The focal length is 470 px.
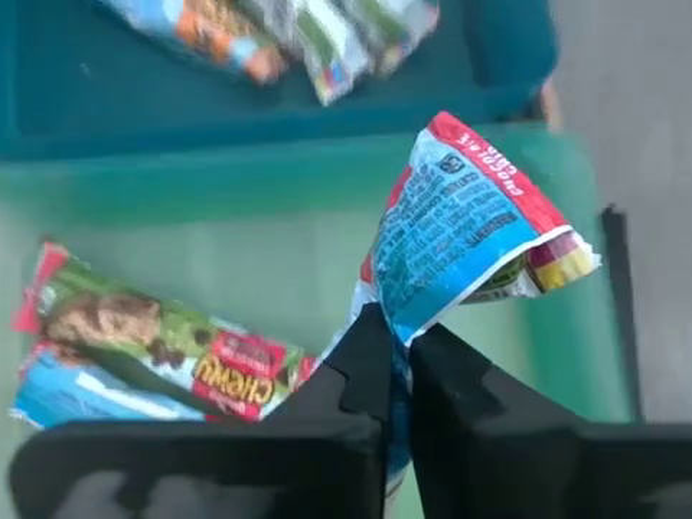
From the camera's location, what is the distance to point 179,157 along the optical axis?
167 millimetres

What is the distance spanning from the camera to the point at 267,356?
7.73 inches

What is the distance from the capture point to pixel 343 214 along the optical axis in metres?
0.222

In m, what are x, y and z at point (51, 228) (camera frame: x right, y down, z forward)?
(-0.137, -0.014, 0.217)

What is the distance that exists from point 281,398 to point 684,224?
8.35 inches

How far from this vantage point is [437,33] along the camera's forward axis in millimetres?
235

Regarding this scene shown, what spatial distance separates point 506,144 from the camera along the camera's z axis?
0.563 feet

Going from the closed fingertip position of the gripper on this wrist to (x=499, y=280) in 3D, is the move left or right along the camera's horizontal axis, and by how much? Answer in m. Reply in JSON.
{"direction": "right", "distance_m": 0.020}

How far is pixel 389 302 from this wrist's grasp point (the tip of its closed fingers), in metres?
0.019

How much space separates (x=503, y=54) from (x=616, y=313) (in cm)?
13.4

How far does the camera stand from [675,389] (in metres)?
0.214

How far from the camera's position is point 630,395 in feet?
0.697

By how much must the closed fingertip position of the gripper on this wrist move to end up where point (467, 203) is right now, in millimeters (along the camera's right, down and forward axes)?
(12, -29, -22)

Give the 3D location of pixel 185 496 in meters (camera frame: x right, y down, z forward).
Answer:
(-0.013, 0.019, 0.037)

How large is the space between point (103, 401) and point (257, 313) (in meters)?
0.070

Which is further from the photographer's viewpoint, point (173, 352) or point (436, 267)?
point (173, 352)

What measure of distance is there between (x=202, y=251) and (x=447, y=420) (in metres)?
0.172

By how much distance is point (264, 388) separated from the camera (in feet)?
0.632

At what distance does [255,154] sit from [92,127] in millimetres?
110

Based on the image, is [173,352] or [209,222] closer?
[173,352]

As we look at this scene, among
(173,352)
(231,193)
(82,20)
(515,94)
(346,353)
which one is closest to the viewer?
(346,353)

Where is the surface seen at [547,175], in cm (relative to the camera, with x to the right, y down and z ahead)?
(7.5, -3.1, 17.3)

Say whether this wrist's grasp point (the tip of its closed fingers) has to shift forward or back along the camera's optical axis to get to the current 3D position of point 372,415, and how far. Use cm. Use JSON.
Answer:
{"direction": "back", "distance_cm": 5.0}

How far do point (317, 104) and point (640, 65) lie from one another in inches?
6.84

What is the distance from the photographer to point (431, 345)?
8.3cm

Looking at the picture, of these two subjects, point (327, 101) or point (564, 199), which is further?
point (327, 101)

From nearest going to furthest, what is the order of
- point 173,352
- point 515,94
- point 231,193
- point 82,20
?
point 515,94 < point 173,352 < point 231,193 < point 82,20
